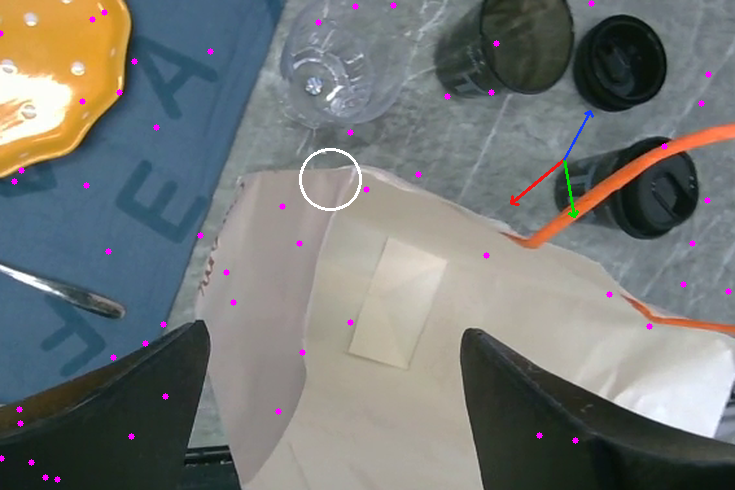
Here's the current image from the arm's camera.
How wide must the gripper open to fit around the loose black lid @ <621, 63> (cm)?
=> 9.0 cm
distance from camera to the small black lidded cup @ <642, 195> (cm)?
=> 42.1 cm
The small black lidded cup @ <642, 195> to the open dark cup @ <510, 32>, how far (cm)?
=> 18.0 cm
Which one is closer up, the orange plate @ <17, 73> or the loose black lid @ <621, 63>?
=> The orange plate
